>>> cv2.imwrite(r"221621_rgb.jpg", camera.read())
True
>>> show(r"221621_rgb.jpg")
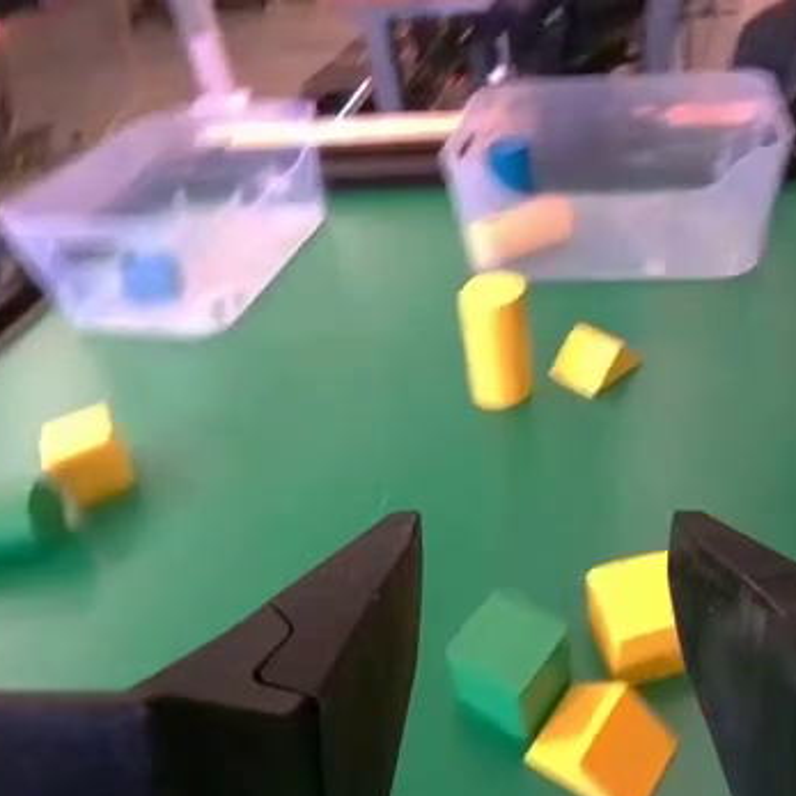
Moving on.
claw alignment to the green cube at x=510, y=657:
left: 0.1 inches; down: 3.8 inches
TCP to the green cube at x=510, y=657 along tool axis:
3.9 inches
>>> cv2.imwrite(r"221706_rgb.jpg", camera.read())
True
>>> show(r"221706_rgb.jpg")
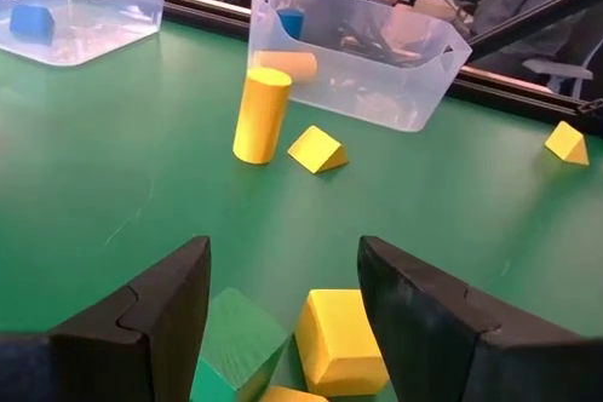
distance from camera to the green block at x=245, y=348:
5.2 inches
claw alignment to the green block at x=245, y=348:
left: 0.5 inches; down: 1.6 inches
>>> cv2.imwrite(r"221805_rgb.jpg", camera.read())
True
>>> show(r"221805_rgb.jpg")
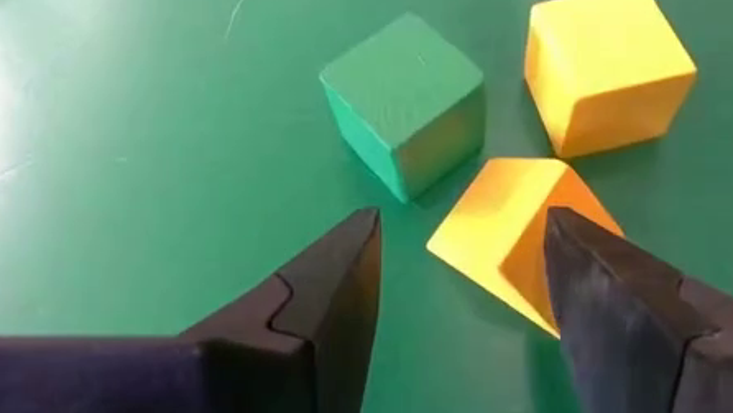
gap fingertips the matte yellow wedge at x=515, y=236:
0.4 inches
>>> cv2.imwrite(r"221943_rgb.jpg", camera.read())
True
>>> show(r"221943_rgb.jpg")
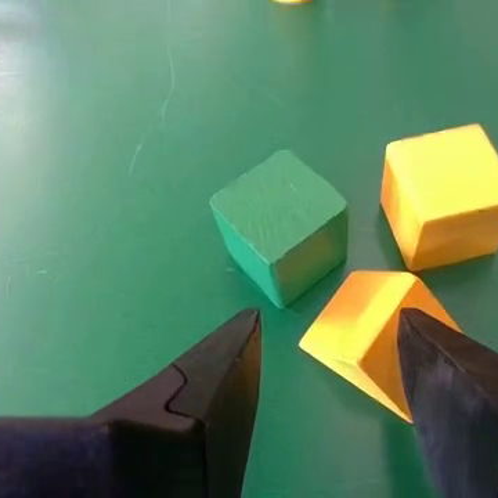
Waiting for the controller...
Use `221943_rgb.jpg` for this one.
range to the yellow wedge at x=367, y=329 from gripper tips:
0.4 inches
